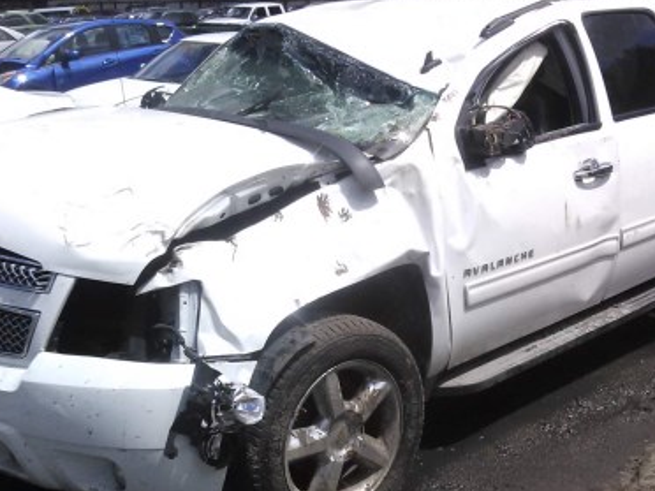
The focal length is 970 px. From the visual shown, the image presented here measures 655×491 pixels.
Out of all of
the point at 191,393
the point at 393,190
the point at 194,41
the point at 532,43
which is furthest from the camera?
the point at 194,41

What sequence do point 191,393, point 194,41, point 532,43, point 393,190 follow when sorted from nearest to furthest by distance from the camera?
1. point 191,393
2. point 393,190
3. point 532,43
4. point 194,41

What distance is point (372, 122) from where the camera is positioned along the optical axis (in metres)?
3.85

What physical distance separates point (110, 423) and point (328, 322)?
82 cm

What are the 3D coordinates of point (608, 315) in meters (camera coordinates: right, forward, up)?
(1.33, 4.61, -0.34)

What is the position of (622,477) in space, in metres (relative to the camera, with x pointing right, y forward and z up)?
(1.22, 3.96, -0.96)

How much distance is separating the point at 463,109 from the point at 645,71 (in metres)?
1.48

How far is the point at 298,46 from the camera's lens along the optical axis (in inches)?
173

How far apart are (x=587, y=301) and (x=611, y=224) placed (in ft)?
1.22

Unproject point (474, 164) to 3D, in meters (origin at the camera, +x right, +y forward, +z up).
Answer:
(0.58, 3.83, 0.32)

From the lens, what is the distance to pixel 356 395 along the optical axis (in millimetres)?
3485

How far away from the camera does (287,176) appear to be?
336 cm

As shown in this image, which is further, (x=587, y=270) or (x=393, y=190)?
(x=587, y=270)

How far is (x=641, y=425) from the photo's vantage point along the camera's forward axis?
4458 millimetres

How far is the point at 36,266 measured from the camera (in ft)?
10.2

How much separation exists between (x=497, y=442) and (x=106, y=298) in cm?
200

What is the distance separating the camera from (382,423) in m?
3.62

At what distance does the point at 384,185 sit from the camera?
356 centimetres

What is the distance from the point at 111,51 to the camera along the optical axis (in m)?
16.1

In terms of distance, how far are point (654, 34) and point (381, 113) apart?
193cm

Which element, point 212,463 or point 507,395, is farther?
point 507,395

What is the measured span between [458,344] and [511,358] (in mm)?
364
